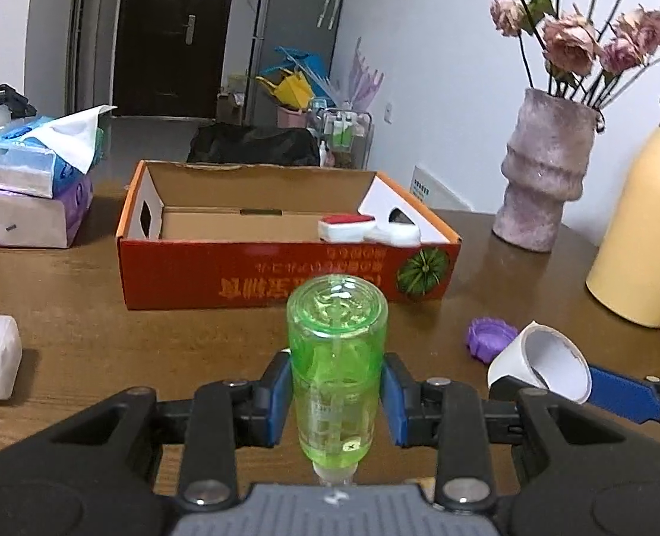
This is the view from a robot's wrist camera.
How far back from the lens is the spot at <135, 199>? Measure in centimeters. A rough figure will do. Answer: 42 centimeters.
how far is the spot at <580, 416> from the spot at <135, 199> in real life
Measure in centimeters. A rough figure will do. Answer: 43 centimeters.
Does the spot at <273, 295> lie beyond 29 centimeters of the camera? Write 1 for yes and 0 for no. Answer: 1
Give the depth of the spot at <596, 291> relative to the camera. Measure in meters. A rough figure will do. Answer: 0.53 meters.
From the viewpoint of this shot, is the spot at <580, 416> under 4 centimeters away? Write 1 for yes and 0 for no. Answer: 0
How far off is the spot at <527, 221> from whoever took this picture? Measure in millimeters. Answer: 633 millimeters.
